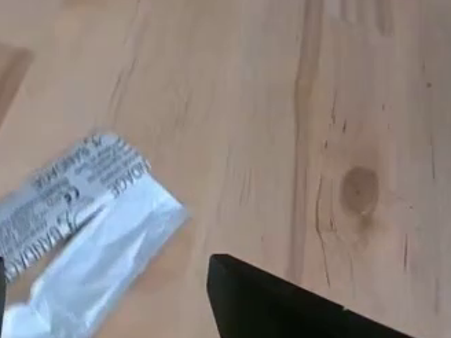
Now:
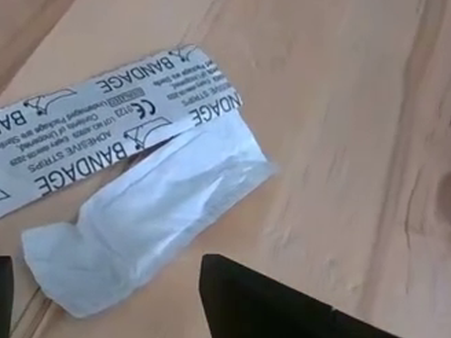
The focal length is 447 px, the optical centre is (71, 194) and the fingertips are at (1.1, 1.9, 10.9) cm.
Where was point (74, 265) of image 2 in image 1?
[35, 334]
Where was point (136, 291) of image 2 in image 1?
out of view
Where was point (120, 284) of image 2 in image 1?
out of view
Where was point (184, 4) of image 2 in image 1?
[90, 98]
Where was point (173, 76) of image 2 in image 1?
[90, 160]
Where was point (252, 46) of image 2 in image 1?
[154, 113]
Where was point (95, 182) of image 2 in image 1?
[42, 263]
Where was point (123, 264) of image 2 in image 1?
[73, 323]
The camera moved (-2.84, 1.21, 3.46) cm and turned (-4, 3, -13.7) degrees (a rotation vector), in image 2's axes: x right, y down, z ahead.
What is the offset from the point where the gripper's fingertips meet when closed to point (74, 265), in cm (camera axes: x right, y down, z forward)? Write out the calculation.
In image 1: (35, 334)
Lens distortion: small
With the camera's turn undone = (35, 334) rotated by (4, -3, 13.7) degrees = (-16, 287)
Parallax in x = -16 - 74 = -90 px
Pixels from centre = -16 - 71 = -87 px
Depth = (focal length × move right - pixels from centre × move ahead) / parallax = (447 × (-2.84) - (-87) × 3.46) / (-90) = (-1269.48 - (-301.02)) / (-90) = -968.46 / (-90) = 10.8 cm
Right of the camera = (x - centre x) × depth / focal length = (74 - 71) × 10.8 / 447 = 0.1 cm
Down from the camera = (y - centre y) × depth / focal length = (265 - 194) × 10.8 / 447 = 1.7 cm
Offset = (right, down, depth) - fingertips = (0.1, 1.7, 10.8) - (1.1, 1.9, 10.9) = (-1.0, -0.2, -0.1) cm
Is that point where the fingertips would close? yes
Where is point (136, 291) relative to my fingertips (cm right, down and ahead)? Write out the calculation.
In image 1: out of view, so can't triangulate
Depth ≈ 11.4 cm
Right of the camera = (x - centre x) × depth / focal length = (136 - 71) × 11.4 / 447 = 1.7 cm
Down from the camera = (y - centre y) × depth / focal length = (291 - 194) × 11.4 / 447 = 2.5 cm
Offset = (right, down, depth) - fingertips = (1.7, 2.5, 11.4) - (1.1, 1.9, 10.9) = (0.6, 0.6, 0.5) cm
Is that point where the fingertips would close? yes
